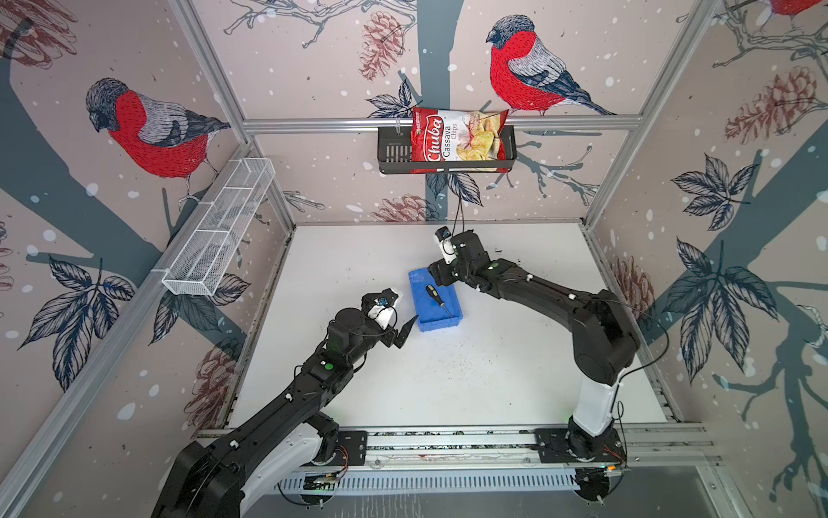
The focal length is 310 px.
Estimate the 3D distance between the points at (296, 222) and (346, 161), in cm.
37.2
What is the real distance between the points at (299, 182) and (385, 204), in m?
0.32
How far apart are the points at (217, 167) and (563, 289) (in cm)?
93.1
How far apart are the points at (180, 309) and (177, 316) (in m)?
0.02
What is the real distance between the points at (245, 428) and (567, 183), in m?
1.17
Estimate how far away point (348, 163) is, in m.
1.08
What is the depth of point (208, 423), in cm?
80.5
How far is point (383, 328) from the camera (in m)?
0.70
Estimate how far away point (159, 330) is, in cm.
67.3
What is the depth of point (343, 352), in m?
0.60
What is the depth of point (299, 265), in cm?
113.2
